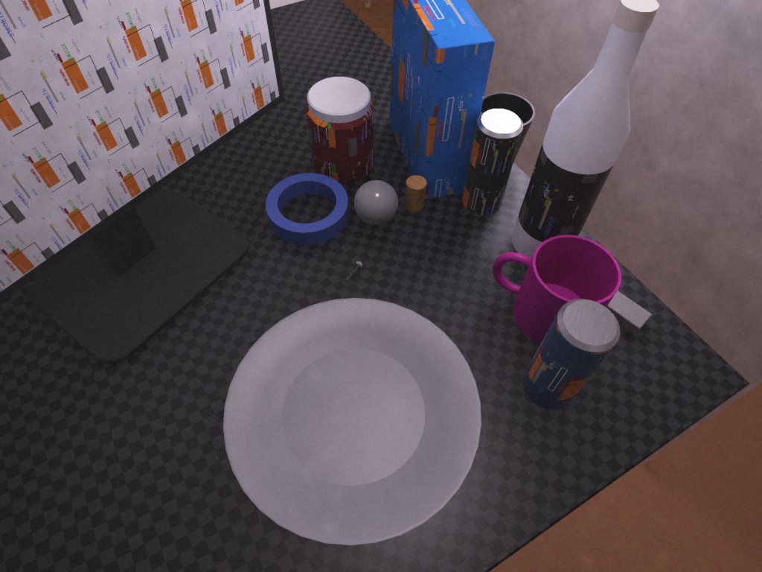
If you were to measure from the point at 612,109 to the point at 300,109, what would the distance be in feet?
1.623

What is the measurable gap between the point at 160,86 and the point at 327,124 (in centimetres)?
19.8

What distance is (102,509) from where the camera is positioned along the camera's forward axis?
477 mm

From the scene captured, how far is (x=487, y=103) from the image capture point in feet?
2.286

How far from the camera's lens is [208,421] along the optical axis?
526 millimetres

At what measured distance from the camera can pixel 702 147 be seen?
813 millimetres

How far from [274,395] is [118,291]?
23.3 centimetres

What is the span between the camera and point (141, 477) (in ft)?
1.618

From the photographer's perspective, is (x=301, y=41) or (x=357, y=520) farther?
(x=301, y=41)

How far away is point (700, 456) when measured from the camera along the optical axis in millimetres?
1307

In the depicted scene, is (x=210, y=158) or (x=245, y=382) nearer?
(x=245, y=382)

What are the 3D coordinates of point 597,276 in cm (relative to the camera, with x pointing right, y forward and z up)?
(23.8, 57.1, 1.0)

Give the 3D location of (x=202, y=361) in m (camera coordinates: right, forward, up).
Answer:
(-0.194, 0.564, -0.082)

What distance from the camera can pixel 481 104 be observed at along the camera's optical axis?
1.979 feet

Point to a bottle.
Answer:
(584, 136)

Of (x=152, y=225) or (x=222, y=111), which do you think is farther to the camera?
(x=152, y=225)

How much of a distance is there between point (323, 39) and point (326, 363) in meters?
0.648

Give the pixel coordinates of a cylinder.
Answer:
(415,193)

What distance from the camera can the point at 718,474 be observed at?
1.281 metres
